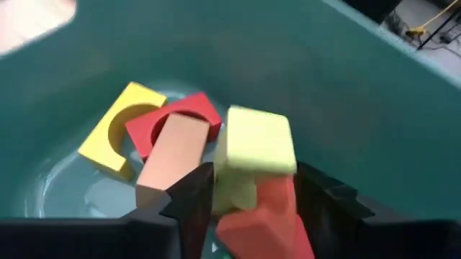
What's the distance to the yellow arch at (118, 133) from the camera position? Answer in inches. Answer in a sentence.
It's roughly 6.5 in from the lens.
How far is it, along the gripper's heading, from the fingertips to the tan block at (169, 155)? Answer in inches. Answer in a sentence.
It's 1.0 in.
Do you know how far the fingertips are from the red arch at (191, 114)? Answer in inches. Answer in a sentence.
The gap is 2.9 in.
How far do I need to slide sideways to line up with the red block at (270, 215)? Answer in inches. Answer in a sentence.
It's 0.3 in to the right.
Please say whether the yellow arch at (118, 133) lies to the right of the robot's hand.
nope
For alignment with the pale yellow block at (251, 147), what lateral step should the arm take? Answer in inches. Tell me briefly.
Maybe 0.1 in to the left.
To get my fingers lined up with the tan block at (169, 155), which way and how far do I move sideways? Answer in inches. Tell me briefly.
From here, 1.9 in to the left.
